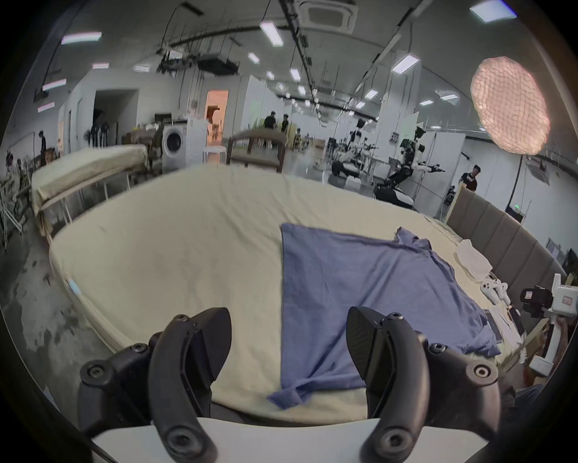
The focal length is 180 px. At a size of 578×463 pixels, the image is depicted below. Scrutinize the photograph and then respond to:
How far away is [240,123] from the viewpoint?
6.046 meters

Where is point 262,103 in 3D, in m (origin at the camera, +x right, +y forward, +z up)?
(-1.149, 6.310, 5.632)

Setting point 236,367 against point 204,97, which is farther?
point 204,97

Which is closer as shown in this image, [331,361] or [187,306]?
[331,361]

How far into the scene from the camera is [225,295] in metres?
0.295

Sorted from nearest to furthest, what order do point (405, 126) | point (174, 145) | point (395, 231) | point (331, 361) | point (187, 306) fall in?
1. point (331, 361)
2. point (187, 306)
3. point (395, 231)
4. point (174, 145)
5. point (405, 126)

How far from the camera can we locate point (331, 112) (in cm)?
630.7

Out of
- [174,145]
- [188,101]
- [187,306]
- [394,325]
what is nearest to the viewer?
[394,325]

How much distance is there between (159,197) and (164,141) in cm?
265.3

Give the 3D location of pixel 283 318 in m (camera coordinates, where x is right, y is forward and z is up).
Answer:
(-0.009, 0.278, -0.151)

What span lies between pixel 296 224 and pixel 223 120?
7.703 m

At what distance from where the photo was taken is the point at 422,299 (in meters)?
0.361

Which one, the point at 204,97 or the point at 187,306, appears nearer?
the point at 187,306

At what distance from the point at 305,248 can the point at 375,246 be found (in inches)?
10.36

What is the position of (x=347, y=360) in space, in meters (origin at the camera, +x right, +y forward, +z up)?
(0.093, 0.220, -0.205)

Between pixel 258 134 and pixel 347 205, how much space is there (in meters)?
1.590

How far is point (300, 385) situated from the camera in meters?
0.180

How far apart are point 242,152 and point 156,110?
6.577 meters

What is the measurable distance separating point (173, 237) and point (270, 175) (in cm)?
78.8

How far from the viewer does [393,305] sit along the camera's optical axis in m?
0.336

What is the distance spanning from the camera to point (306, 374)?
0.198m

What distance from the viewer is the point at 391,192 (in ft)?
8.065

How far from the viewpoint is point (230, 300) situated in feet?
0.949
